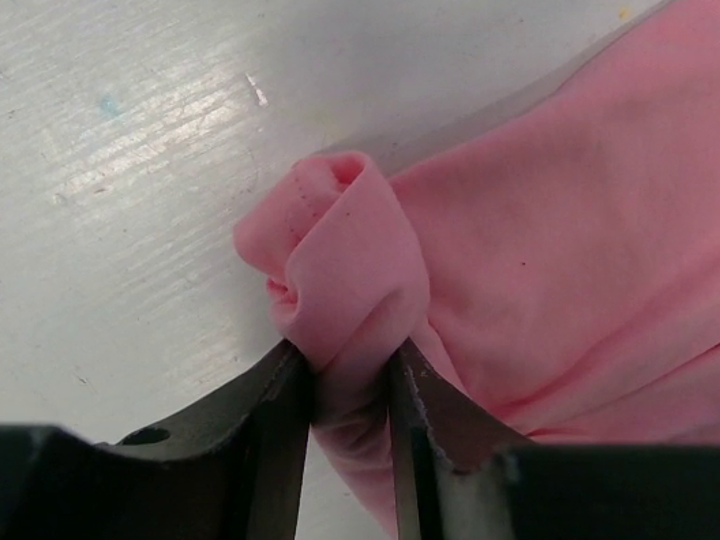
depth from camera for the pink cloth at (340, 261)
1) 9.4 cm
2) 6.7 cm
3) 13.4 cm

3)

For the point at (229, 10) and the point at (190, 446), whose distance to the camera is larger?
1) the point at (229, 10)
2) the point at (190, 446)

1)

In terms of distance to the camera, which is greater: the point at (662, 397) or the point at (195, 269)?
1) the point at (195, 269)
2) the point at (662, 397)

2)

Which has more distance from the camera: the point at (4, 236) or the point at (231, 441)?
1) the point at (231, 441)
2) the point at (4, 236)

2)

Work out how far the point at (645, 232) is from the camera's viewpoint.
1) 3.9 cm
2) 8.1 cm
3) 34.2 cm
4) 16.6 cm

4)

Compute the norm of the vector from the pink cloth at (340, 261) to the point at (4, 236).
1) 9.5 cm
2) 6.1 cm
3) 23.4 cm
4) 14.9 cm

1)

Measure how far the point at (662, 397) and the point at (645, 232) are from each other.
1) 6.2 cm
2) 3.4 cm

1)

